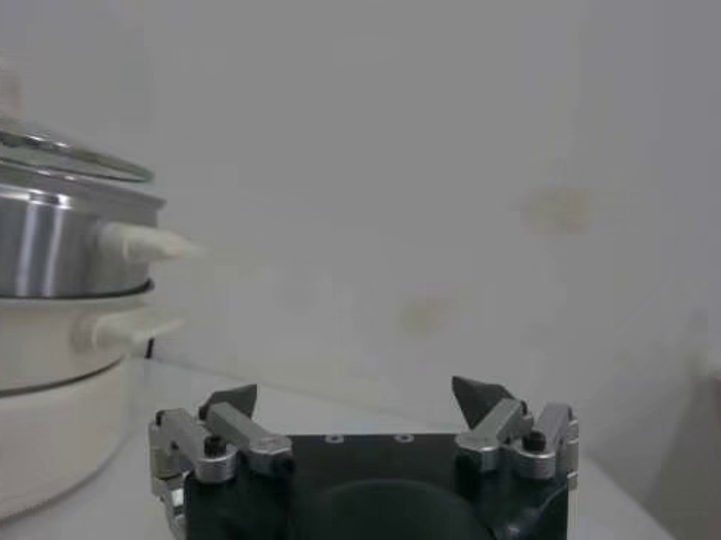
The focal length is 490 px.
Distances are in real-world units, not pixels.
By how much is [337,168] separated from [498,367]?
349mm

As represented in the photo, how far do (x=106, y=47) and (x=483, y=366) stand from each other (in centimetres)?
68.4

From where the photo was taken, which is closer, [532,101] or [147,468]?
[147,468]

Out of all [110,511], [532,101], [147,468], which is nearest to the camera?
[110,511]

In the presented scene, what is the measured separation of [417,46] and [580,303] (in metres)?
0.408

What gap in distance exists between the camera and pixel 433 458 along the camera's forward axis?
15.6 cm

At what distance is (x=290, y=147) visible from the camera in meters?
0.660

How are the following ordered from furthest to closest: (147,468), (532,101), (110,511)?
(532,101), (147,468), (110,511)

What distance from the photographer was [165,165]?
2.168 ft

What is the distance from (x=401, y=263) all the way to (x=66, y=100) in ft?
1.711

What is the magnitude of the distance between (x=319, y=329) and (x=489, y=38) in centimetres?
45.2

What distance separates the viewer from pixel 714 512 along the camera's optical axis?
66.8 cm

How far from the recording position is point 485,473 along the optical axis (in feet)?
0.495

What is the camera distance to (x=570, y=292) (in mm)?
662

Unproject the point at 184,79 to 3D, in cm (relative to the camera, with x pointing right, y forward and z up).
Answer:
(-24.5, 66.0, 26.3)

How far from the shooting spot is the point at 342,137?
660mm

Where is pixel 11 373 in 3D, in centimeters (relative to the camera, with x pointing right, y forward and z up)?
(-20.6, 27.1, -6.1)

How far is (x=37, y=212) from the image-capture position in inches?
10.62

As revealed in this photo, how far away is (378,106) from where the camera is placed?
2.164ft

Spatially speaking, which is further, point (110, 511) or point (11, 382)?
point (110, 511)

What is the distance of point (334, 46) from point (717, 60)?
50.5 cm

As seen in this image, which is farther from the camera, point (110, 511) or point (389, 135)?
point (389, 135)

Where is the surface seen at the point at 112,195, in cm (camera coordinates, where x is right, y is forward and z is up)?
(-16.8, 31.8, 5.0)
